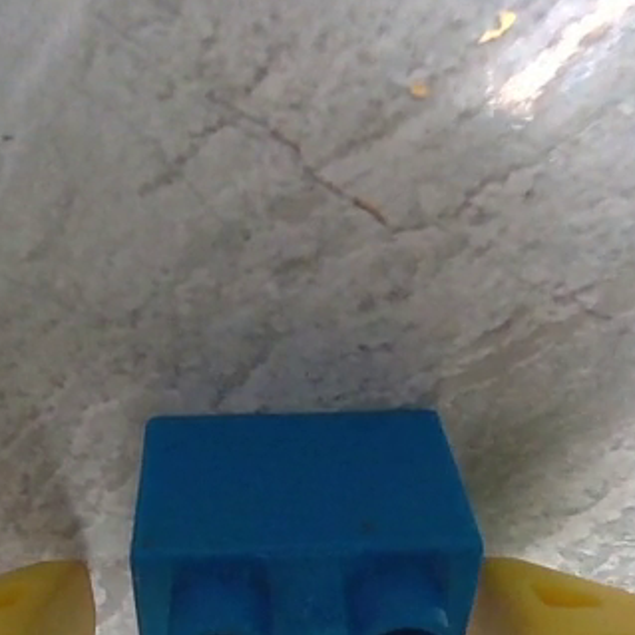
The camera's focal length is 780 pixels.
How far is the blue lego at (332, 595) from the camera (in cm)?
7.1
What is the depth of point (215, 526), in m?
0.070
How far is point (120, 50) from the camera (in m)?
0.063
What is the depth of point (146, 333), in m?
0.078
